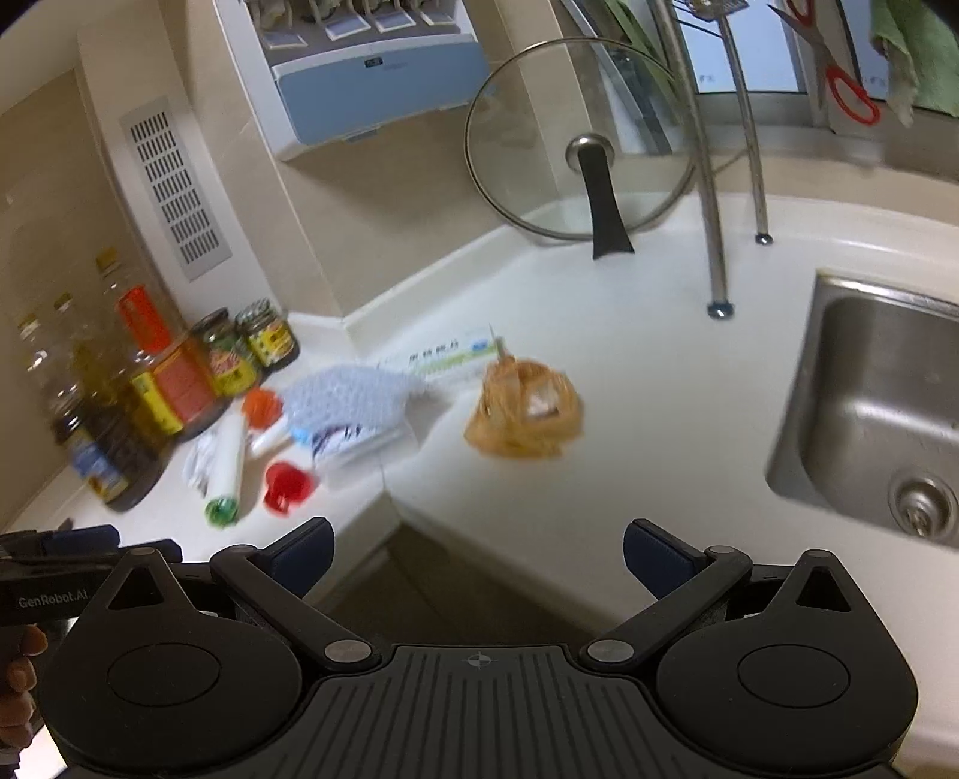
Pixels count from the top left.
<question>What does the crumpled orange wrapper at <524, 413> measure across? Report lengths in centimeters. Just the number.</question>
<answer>7.9</answer>
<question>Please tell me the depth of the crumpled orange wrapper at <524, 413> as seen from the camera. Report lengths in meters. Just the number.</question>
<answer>0.305</answer>
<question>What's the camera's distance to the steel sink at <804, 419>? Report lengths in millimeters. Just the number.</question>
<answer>273</answer>
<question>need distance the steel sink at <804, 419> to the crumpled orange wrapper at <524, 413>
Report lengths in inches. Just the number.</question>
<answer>8.6</answer>
